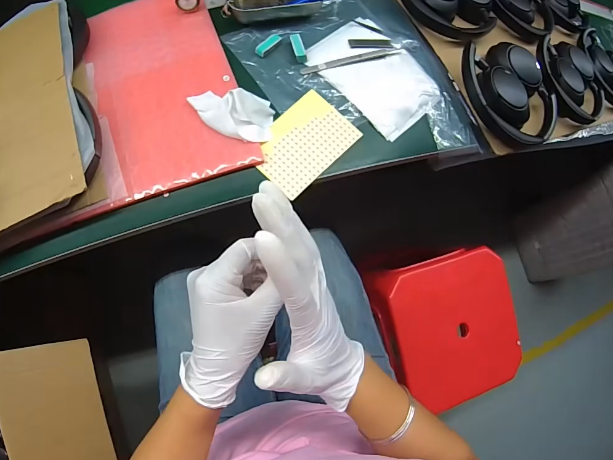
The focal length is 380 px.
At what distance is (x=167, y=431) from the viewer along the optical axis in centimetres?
28.9

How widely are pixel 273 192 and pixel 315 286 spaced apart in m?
0.070

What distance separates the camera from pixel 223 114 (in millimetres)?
417

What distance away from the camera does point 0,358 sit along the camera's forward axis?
16.56 inches

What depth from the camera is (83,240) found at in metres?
0.387

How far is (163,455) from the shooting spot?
11.15 inches

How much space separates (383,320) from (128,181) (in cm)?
55.1

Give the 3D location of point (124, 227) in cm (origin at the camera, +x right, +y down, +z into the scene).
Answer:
(-20.4, -0.7, 39.7)

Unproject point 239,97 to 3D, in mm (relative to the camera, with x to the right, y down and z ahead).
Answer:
(-71, -153, 415)

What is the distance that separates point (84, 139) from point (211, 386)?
0.946ft

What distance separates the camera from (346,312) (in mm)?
551

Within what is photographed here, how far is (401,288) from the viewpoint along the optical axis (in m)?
0.711

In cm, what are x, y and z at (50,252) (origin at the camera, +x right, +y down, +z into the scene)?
(-30.3, 1.9, 38.1)

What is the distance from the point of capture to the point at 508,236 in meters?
1.262

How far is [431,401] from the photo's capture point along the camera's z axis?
0.670 meters

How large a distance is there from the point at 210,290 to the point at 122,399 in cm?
104.8
